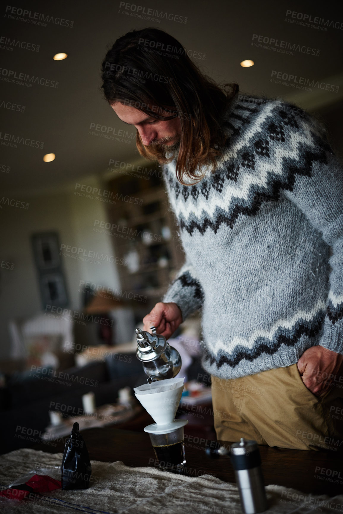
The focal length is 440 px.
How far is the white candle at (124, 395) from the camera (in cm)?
268.0
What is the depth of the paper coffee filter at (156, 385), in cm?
89.3
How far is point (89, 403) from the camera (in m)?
2.557
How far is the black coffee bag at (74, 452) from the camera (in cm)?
89.5
